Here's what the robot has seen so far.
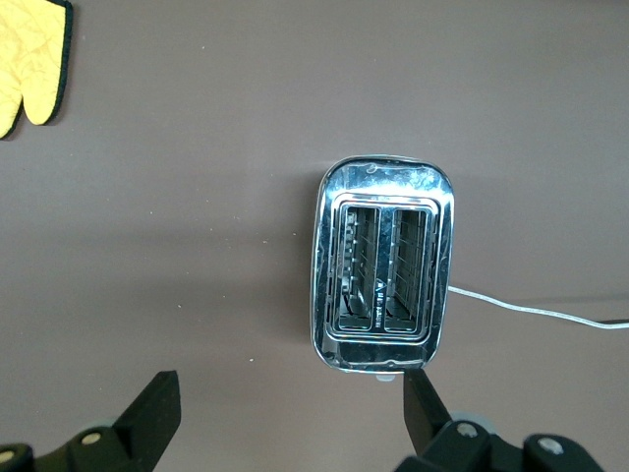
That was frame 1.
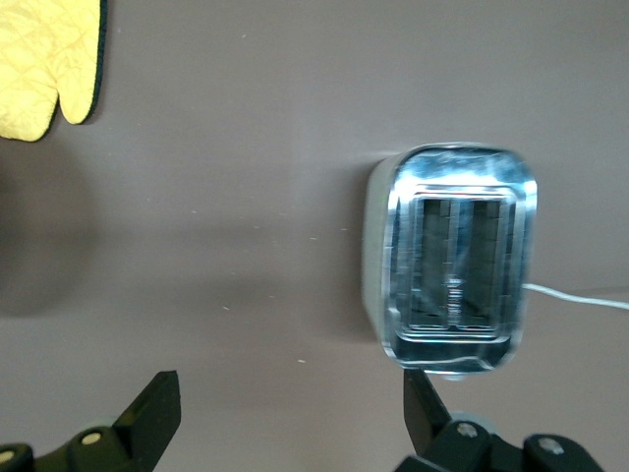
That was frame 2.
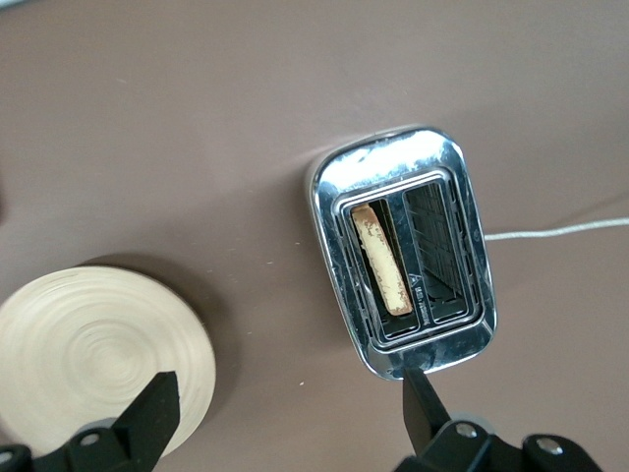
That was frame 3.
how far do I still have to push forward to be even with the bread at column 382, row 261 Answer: Approximately 20.4cm.
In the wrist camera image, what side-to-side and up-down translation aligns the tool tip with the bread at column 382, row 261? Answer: Right by 7.6cm and up by 1.4cm.
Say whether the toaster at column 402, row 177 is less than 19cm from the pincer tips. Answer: No.
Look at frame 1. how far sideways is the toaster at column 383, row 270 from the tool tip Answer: Right by 8.7cm.
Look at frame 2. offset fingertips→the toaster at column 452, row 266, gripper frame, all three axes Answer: Right by 15.6cm, up by 0.1cm and forward by 23.7cm.
